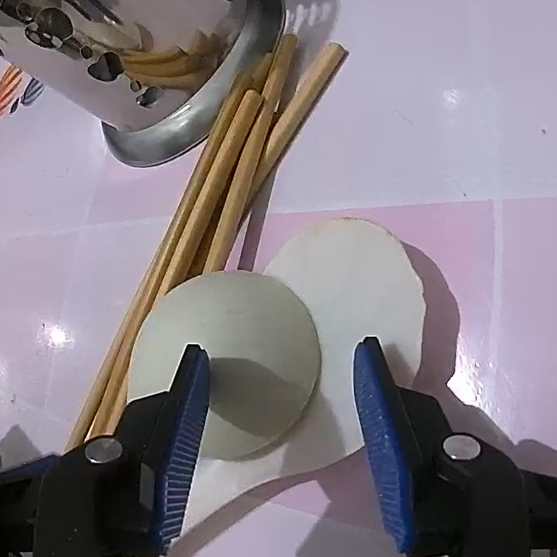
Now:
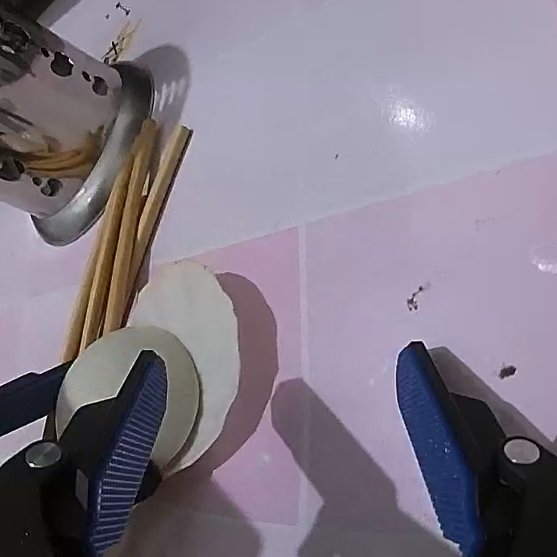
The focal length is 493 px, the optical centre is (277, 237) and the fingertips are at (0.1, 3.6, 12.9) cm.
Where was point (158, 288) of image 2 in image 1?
[308, 242]
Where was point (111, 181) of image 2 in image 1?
[220, 102]
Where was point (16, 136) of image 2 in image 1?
[110, 28]
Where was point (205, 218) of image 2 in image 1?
[350, 166]
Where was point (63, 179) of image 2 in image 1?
[163, 89]
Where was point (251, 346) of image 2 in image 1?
[434, 336]
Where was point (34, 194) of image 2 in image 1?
[123, 101]
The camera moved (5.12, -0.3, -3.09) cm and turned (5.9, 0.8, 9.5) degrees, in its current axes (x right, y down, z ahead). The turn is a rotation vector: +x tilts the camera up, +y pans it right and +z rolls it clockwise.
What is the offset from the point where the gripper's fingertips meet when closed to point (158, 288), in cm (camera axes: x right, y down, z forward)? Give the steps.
In image 1: (308, 242)
Lens distortion: small
Corrected for the turn = (308, 242) rotated by (-5.9, -0.8, -9.5) degrees = (306, 288)
Shift in x = 306 − 158 = 148 px
Pixels from centre = 306 − 277 = 29 px
Depth = (focal length × move right − pixels from centre × move ahead) ÷ shift = (493 × 5.12 − 29 × (-3.09)) ÷ 148 = (2524.16 − (-89.61)) ÷ 148 = 2613.77 ÷ 148 = 17.7 cm
Right of the camera = (x − centre x) × depth ÷ focal length = (158 − 277) × 17.7 ÷ 493 = -4.3 cm
Down from the camera = (y − centre y) × depth ÷ focal length = (288 − 237) × 17.7 ÷ 493 = 1.8 cm
Offset = (right, down, depth) − fingertips = (-4.3, 1.8, 17.7) − (0.1, 3.6, 12.9) = (-4.4, -1.8, 4.8) cm
Between the fingers? no
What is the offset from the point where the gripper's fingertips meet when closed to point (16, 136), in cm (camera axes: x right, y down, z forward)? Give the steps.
In image 1: (110, 28)
Lens distortion: too large to triangulate
Depth by eye ≈ 20.7 cm
Right of the camera ≈ -12.4 cm
Down from the camera ≈ -4.8 cm
Offset = (right, down, depth) − fingertips = (-12.4, -4.8, 20.7) − (0.1, 3.6, 12.9) = (-12.5, -8.4, 7.8) cm
Between the fingers? no
